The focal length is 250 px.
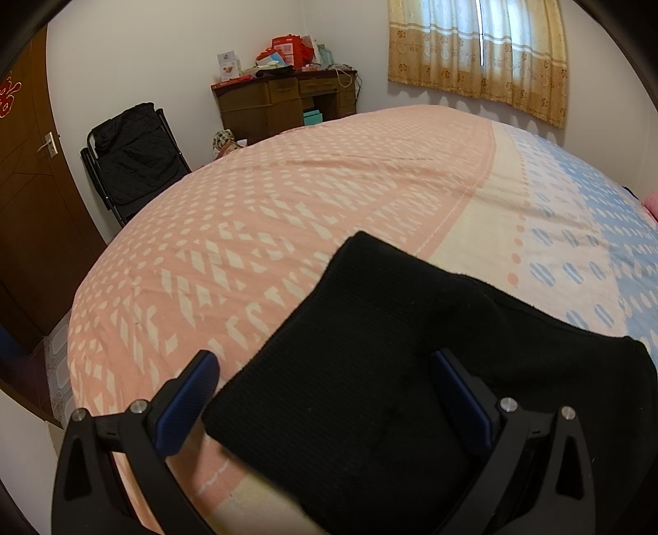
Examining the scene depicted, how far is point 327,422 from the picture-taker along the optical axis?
8.0 centimetres

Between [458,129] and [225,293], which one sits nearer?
[225,293]

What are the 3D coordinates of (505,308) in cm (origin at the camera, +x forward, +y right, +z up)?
(10.1, 9.2, -1.3)

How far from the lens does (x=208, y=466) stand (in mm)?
74

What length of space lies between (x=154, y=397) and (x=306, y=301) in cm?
7.8

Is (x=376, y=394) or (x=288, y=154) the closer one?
(x=376, y=394)

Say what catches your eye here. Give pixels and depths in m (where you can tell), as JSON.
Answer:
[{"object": "brown door", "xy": [29, 198]}, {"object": "cluttered wooden desk", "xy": [287, 95], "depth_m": 1.312}, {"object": "black pants", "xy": [391, 304], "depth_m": 0.108}, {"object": "black folding chair", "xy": [131, 164], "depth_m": 1.041}, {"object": "bed sheet", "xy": [247, 222], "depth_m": 0.189}]

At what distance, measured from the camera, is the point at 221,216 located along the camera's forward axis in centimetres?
20.0

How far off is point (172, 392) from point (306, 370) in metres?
0.052

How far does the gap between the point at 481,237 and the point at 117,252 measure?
1.154 feet

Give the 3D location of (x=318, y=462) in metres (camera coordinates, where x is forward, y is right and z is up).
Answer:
(0.070, -0.001, -0.062)

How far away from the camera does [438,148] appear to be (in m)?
0.344

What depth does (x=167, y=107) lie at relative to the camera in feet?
3.801

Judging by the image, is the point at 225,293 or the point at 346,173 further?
the point at 346,173

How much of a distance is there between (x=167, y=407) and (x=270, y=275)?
0.097 metres

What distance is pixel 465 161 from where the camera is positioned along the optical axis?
1.009 feet

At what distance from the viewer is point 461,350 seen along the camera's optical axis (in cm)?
9.5

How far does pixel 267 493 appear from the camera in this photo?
0.068 metres
